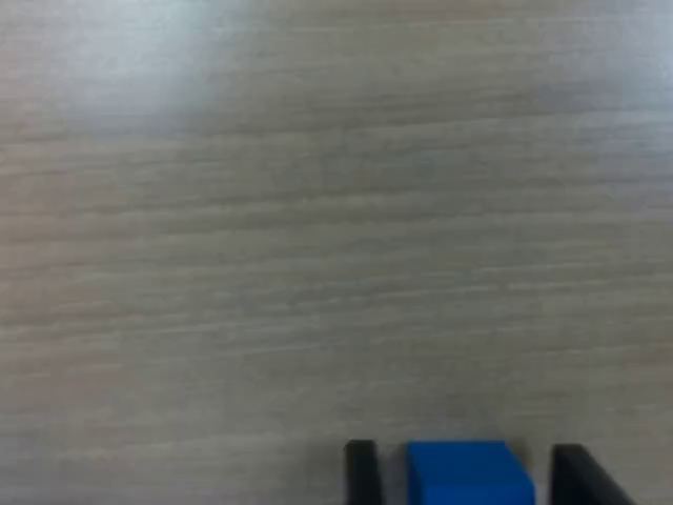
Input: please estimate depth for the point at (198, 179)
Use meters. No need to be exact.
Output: 0.16 meters or so.
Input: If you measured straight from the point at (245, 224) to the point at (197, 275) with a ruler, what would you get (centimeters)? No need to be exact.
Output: About 2 centimeters apart.
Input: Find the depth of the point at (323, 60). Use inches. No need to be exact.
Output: It's about 6 inches away.
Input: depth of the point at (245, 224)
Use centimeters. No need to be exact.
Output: Its depth is about 16 centimeters.
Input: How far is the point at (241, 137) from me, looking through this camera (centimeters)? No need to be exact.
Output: Estimated at 16 centimeters.
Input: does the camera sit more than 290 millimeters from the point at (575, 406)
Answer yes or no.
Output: No.
